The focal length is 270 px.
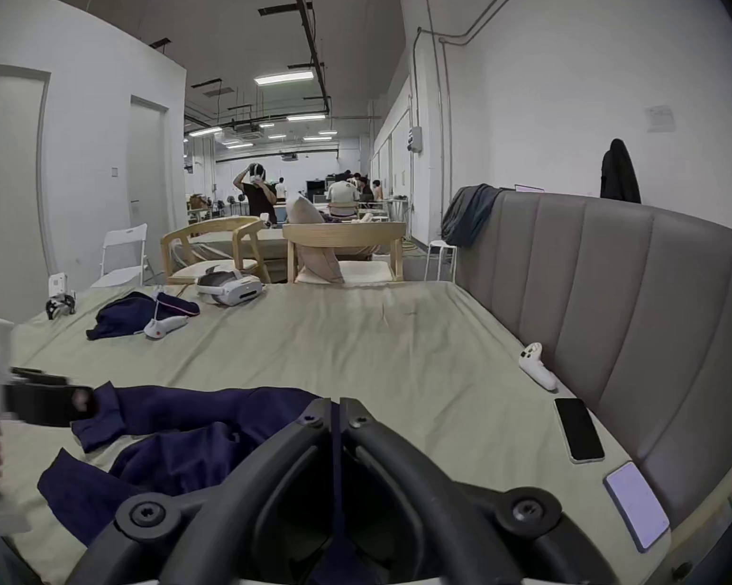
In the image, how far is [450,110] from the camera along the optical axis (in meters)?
3.019

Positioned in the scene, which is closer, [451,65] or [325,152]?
[451,65]

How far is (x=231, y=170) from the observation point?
6094 millimetres

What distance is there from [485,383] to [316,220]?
0.818 m

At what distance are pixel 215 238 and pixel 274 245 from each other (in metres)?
0.579

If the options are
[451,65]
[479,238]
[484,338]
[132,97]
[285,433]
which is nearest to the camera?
[285,433]

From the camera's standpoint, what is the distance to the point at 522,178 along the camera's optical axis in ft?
7.511

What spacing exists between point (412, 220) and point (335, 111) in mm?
4568

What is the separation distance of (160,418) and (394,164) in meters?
5.907

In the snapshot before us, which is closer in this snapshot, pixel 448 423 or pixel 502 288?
pixel 448 423

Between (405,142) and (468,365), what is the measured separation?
4860 millimetres

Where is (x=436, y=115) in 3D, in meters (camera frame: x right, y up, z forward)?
(1.019, 2.384, 3.090)

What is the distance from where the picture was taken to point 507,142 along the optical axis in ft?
7.908

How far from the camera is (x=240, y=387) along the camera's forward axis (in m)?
0.462

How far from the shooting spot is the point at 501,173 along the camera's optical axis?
2654 millimetres

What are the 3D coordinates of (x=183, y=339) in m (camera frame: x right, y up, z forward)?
(-0.482, -0.131, 0.602)

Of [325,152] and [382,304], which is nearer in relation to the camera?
[382,304]

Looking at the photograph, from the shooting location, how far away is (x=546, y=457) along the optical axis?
1.006 feet

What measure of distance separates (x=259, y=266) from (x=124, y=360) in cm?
106.1

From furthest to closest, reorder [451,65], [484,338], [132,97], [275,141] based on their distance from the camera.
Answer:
1. [275,141]
2. [451,65]
3. [132,97]
4. [484,338]

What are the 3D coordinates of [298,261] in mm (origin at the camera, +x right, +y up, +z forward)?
(-319, 147, 1251)

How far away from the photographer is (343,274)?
4.068 ft

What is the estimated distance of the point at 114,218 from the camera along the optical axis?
71.61 inches
